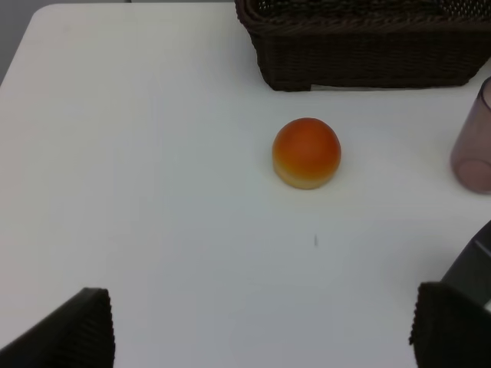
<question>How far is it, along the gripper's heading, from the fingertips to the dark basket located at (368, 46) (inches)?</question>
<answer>14.9 in</answer>
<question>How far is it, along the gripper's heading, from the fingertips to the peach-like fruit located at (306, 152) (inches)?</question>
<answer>11.8 in</answer>
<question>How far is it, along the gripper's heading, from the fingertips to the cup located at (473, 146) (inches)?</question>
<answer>11.4 in</answer>
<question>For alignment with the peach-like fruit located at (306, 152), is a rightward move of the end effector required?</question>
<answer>yes</answer>
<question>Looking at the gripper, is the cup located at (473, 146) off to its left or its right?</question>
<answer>right</answer>
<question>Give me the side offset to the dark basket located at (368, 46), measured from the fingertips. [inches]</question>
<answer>right: 4.6 in</answer>
